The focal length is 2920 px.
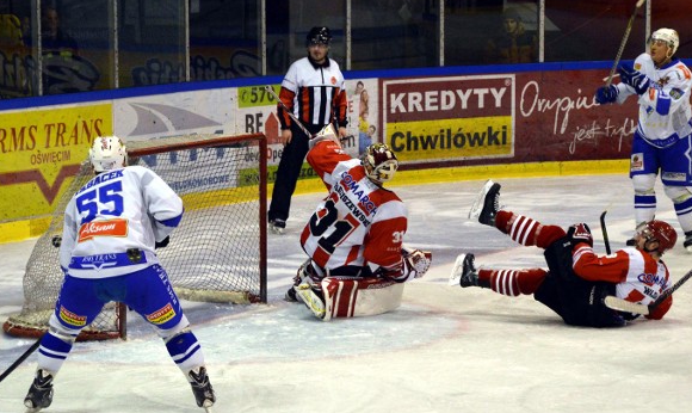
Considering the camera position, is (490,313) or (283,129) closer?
(490,313)

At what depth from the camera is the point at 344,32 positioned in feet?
91.3

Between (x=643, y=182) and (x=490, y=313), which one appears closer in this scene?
(x=490, y=313)

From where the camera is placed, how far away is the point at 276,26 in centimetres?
2705

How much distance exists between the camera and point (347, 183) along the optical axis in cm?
1673

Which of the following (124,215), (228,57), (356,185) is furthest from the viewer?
(228,57)

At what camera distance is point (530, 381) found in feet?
46.6

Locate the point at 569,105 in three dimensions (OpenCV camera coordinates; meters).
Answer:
(2.20, -0.99, 28.72)

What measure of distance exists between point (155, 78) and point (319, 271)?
834cm

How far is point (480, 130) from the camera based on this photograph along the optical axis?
28265mm

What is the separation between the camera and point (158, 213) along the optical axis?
504 inches

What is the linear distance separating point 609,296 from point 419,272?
1.59 metres

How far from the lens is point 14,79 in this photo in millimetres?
22936

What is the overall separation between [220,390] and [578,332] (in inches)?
117

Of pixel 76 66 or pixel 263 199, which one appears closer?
pixel 263 199

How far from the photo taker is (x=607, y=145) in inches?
1140

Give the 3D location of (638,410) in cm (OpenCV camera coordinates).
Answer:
(133, 92, 1325)

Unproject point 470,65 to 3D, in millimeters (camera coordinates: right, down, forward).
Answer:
(1254, -1422, 29400)

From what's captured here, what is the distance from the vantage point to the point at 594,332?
16161 mm

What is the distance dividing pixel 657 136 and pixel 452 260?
5.80 feet

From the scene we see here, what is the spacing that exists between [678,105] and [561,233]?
4.27m

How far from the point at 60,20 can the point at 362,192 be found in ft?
25.2

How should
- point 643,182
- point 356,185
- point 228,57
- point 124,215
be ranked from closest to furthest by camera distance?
point 124,215
point 356,185
point 643,182
point 228,57
